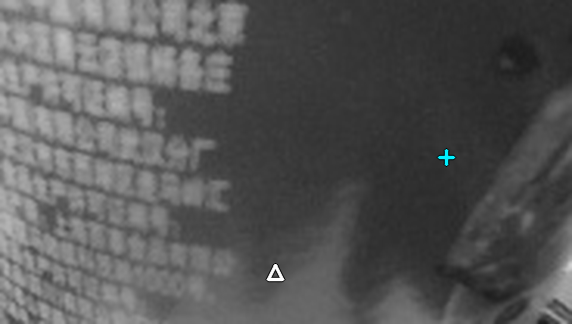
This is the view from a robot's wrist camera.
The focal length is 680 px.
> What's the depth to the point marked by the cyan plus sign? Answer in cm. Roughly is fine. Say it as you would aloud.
Five centimetres.
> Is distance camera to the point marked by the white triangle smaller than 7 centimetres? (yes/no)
Yes.
